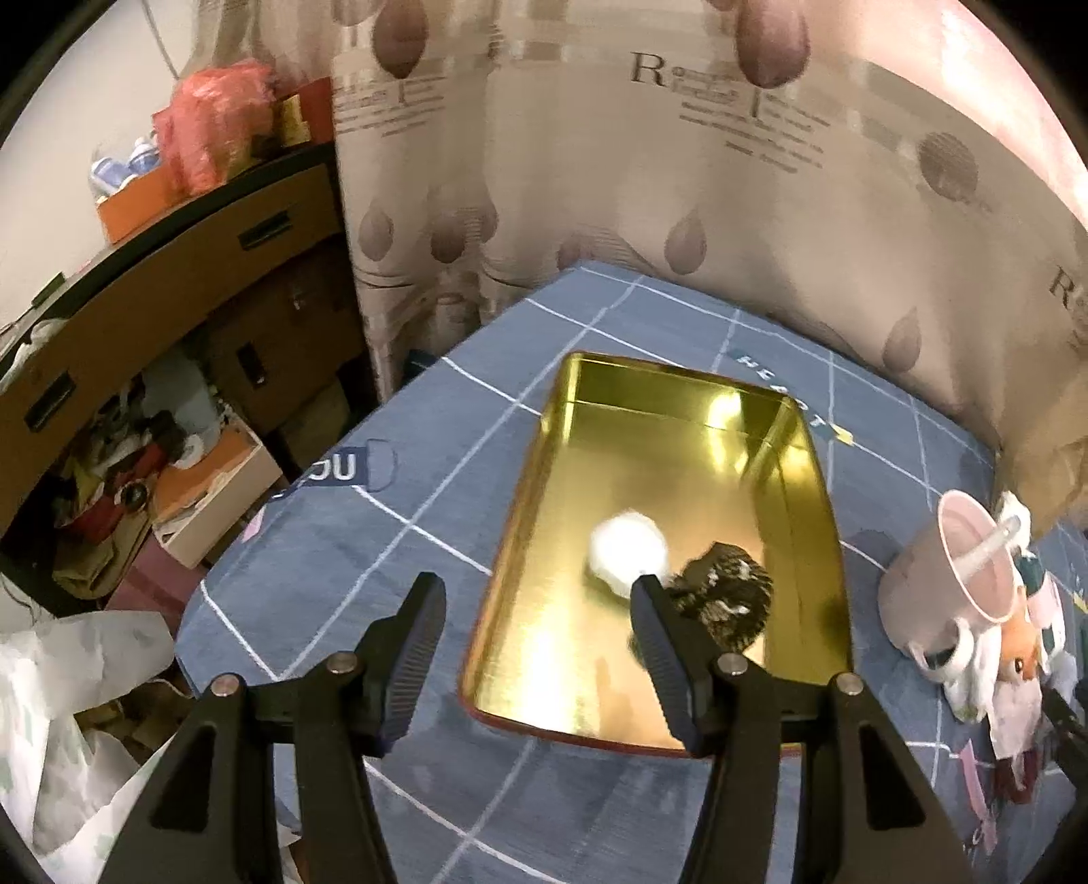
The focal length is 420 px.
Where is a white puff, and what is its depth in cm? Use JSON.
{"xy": [626, 553], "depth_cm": 19.8}
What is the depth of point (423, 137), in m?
0.409
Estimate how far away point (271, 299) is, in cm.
56.0
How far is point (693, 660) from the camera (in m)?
0.076
